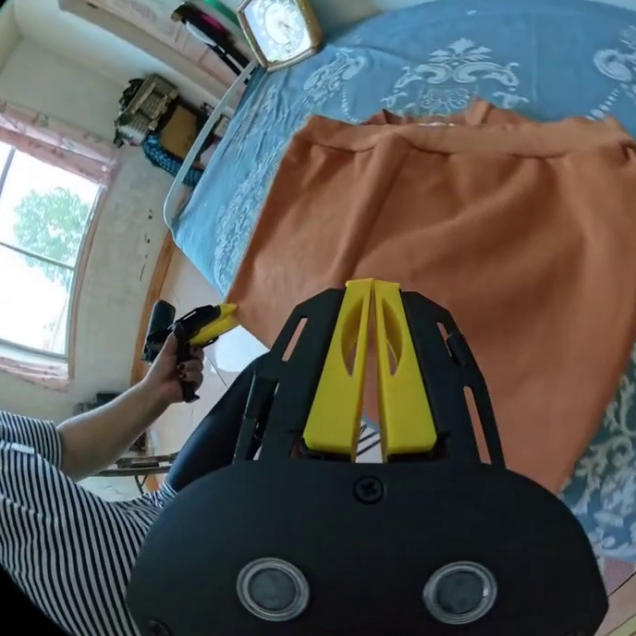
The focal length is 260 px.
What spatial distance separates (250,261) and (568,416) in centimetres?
68.0

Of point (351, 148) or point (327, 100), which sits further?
point (327, 100)

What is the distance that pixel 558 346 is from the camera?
0.203m

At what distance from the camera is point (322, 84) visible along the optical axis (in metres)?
0.693

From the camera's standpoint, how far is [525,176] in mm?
245

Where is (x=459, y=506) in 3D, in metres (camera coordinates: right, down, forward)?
(0.027, 0.041, 0.041)

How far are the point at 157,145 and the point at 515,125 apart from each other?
3257 millimetres

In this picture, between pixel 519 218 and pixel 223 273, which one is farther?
pixel 223 273

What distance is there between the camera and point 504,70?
282mm

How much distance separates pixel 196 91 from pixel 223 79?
14.76 inches

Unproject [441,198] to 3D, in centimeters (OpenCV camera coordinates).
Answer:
(17.4, -17.3, 31.9)

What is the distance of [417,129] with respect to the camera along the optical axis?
1.172ft

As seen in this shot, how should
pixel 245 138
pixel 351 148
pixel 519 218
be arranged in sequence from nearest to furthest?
pixel 519 218 → pixel 351 148 → pixel 245 138

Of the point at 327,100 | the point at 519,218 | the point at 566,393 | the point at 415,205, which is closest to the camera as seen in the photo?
the point at 566,393

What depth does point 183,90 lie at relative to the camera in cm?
191.3

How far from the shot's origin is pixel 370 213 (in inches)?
14.36

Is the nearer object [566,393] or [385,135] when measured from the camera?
[566,393]

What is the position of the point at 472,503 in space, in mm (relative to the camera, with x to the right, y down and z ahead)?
(30, 41, 41)

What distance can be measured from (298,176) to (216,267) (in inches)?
17.26

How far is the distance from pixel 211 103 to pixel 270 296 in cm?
289.5

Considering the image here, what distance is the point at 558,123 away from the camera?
0.197 m

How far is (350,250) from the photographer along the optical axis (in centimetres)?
36.7

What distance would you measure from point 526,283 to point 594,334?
0.101 metres
